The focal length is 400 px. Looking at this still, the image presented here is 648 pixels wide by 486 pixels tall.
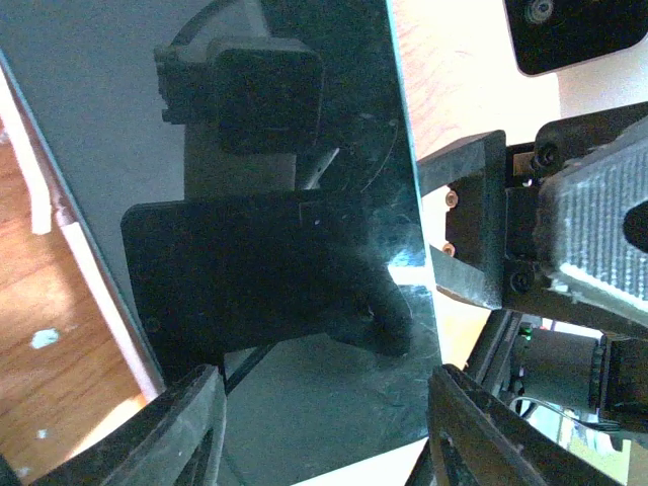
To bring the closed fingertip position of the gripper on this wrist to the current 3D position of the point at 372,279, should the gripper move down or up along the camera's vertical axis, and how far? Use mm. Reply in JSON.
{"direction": "up", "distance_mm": 25}

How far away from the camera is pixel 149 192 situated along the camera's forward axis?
84mm

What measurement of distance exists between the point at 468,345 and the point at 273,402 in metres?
0.225

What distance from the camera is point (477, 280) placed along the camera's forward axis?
0.464 ft

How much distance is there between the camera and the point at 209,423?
3.32 inches

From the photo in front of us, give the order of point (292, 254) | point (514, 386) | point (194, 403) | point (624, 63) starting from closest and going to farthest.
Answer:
1. point (194, 403)
2. point (292, 254)
3. point (624, 63)
4. point (514, 386)

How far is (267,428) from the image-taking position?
0.107 metres

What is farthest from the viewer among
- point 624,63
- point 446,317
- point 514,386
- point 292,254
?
point 514,386

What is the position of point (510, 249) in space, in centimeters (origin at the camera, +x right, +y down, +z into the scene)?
(7.2, 0.2, 14.9)

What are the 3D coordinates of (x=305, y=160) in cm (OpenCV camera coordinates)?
(-0.4, -2.0, 9.3)

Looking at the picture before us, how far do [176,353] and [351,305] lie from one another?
0.044m

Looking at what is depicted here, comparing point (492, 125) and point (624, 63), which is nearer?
point (624, 63)

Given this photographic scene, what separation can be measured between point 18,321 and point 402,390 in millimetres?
96

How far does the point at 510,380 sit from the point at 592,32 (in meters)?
0.296

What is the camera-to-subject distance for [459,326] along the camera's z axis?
0.274 m

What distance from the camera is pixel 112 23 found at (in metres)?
0.077

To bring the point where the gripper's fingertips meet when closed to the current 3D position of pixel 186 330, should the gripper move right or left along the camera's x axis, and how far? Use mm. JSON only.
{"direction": "left", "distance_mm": 33}

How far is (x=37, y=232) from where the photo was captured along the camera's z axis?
0.267 ft

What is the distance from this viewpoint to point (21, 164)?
79mm

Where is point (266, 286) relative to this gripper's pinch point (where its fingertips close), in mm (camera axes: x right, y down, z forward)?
(-14, -25, 0)

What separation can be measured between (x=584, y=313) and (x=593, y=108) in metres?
0.077

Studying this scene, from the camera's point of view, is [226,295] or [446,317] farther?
[446,317]

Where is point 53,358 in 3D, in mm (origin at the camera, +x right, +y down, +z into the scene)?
(-58, 25, 85)

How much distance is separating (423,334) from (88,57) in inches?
4.08

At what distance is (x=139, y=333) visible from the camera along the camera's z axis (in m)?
0.090

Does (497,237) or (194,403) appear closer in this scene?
(194,403)

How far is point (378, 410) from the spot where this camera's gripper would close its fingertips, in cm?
2.8
